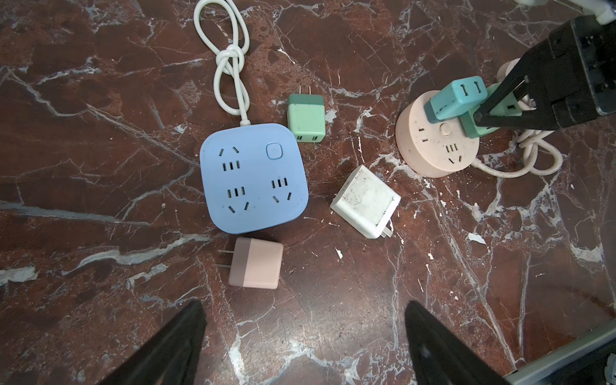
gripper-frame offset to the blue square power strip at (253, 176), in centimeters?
Left: 5.0 centimetres; up: 0.5 centimetres; forward: 13.6 centimetres
